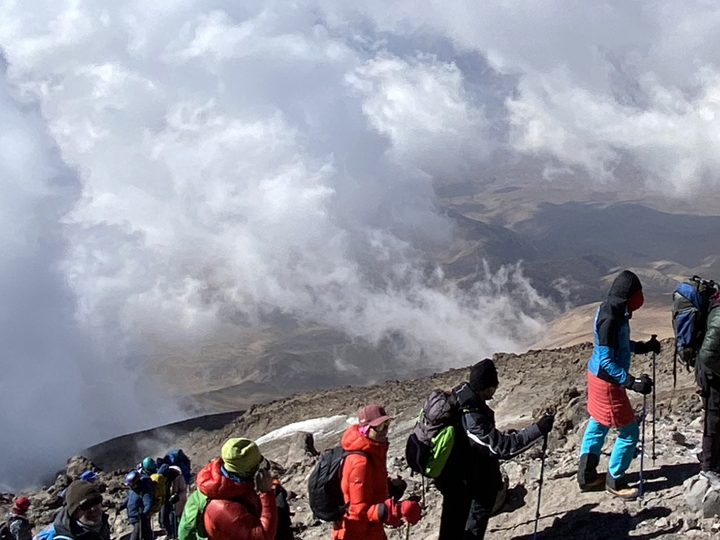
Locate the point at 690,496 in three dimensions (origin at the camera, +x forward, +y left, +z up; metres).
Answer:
(8.26, -2.98, -2.05)

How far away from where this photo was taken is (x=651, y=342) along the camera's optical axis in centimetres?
962

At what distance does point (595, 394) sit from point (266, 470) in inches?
131

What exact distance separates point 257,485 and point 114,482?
11358 millimetres

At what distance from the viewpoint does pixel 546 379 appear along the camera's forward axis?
22.8 metres

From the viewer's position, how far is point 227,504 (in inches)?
276

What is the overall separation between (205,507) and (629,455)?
4150 mm

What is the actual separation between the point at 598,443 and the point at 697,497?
1.30 m

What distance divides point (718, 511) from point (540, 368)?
633 inches

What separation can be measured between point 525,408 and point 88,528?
15683mm

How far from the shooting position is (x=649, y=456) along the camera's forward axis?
35.0 ft

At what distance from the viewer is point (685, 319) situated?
8628 millimetres

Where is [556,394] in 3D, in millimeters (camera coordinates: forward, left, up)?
(21238, -4474, -2828)

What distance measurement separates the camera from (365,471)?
697cm

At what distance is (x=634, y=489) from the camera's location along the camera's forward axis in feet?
30.1

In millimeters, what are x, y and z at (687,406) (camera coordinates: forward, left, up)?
(13621, -4855, -2034)

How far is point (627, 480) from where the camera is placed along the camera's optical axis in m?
9.24

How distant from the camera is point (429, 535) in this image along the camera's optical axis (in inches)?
377
